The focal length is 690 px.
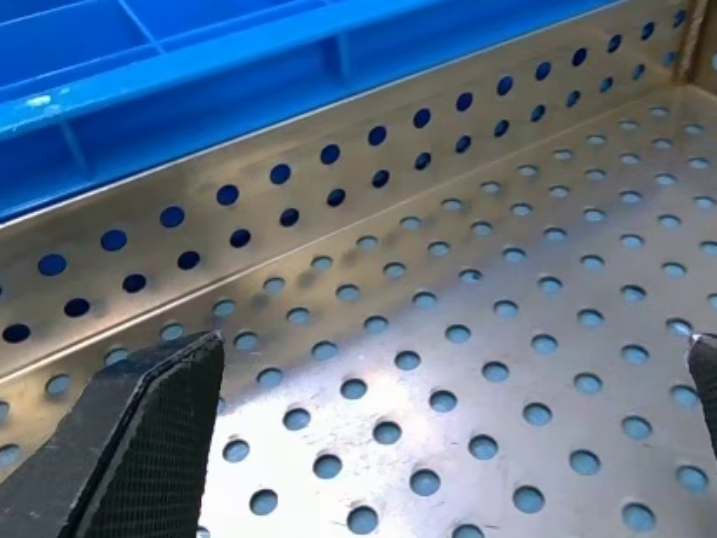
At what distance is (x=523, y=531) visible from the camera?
0.134 meters

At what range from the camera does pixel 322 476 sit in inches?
5.82

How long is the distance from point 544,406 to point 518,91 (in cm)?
10.7

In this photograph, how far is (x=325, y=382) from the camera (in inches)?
6.57

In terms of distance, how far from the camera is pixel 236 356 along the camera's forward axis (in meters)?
0.176

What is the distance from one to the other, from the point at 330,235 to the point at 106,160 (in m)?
0.069

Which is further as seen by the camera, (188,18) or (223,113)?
(188,18)

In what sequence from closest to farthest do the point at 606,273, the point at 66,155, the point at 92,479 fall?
1. the point at 92,479
2. the point at 66,155
3. the point at 606,273

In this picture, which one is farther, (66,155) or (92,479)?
(66,155)

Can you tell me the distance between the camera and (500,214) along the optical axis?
20.8cm

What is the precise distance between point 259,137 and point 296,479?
8.5 cm

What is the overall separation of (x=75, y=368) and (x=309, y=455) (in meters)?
0.069

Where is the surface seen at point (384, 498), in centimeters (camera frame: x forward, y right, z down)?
(14.2, 0.5, 4.8)

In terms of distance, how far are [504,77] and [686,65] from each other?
0.090 m

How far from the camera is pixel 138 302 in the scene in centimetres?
18.6

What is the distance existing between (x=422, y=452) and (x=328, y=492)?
0.022 meters

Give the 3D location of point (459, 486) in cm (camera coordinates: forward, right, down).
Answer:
(14.3, 2.1, 4.6)

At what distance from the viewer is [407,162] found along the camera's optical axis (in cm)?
20.9

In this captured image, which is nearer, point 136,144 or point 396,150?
point 136,144

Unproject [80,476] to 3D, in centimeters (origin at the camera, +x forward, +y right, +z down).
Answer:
(6.3, -2.5, 1.9)

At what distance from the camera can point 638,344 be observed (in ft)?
0.545

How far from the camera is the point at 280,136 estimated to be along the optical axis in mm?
180

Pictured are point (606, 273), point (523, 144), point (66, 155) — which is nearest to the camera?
point (66, 155)
